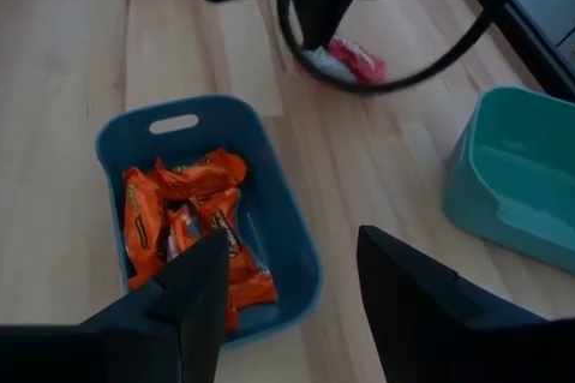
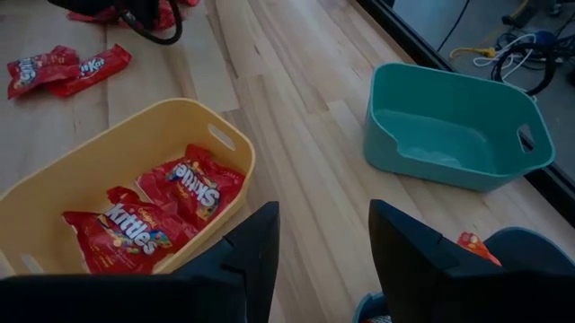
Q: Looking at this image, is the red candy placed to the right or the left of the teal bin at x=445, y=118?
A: left
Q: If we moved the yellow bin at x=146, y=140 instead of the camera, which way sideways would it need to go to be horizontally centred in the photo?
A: right
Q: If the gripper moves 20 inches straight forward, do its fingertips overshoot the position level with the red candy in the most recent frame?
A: yes
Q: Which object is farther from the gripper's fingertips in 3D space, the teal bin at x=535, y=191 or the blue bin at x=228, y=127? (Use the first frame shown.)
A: the teal bin
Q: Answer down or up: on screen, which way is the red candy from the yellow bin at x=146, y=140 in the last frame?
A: up
